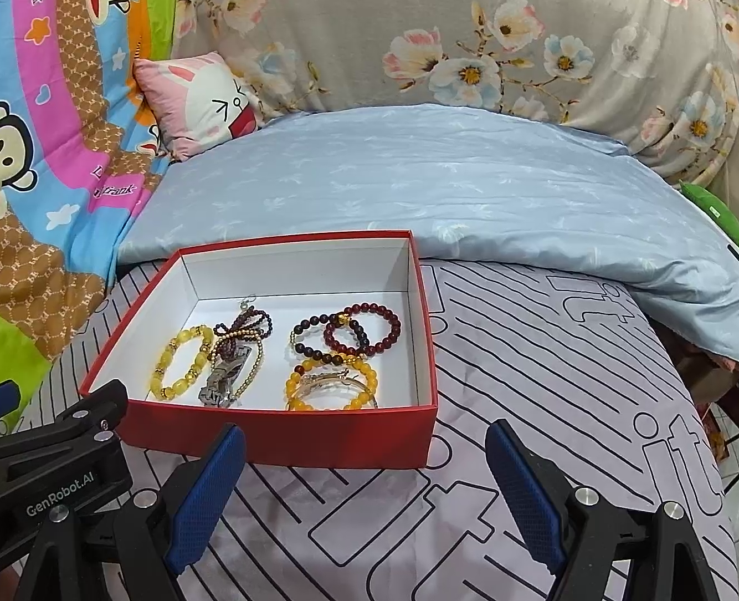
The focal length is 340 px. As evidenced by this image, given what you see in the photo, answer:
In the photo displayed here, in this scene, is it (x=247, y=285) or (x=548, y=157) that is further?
(x=548, y=157)

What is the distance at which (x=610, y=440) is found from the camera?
18.6 centimetres

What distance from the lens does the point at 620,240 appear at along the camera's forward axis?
0.36 meters

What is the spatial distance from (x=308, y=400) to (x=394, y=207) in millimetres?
264

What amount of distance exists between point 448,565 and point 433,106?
1.10 metres

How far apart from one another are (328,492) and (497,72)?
1.12m

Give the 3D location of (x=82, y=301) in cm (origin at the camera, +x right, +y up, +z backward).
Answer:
(-39.0, 1.1, -34.8)

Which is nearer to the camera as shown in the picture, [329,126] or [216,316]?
[216,316]

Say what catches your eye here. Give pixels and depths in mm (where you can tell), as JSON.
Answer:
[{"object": "gold bangle", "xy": [332, 391]}, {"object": "yellow bead bracelet", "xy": [182, 361]}, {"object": "silver watch", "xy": [224, 377], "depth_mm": 243}, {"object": "red box", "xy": [282, 438], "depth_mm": 168}, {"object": "light blue quilt", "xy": [420, 186], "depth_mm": 467}]

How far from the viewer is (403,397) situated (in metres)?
0.23

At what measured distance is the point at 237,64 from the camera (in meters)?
0.87

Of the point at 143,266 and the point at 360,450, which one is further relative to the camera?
the point at 143,266

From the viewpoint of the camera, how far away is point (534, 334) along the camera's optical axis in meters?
0.27

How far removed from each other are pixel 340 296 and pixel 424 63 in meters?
0.91

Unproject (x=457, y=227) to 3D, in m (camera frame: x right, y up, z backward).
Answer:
(0.095, 0.081, -0.359)

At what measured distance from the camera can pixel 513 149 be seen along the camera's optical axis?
67.4cm

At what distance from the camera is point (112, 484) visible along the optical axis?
7.4 centimetres

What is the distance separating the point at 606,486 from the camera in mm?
160
